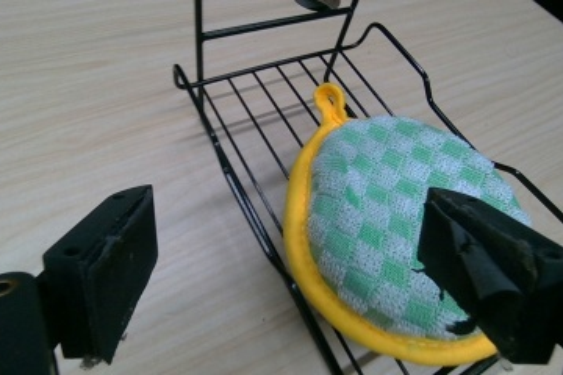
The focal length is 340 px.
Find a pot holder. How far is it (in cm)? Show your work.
Pixel: (371, 161)
Edge pixels: (367, 347), (433, 128)
Size in pixels = √((433 - 367)² + (347 - 128)²) = 229 px
Real size ≈ 11.0 cm
Distance = focal length · real size / size in pixels = 340 · 11.0 / 229 = 16.3 cm
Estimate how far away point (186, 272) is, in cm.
18.7
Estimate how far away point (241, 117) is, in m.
0.245
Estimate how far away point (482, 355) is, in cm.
13.6
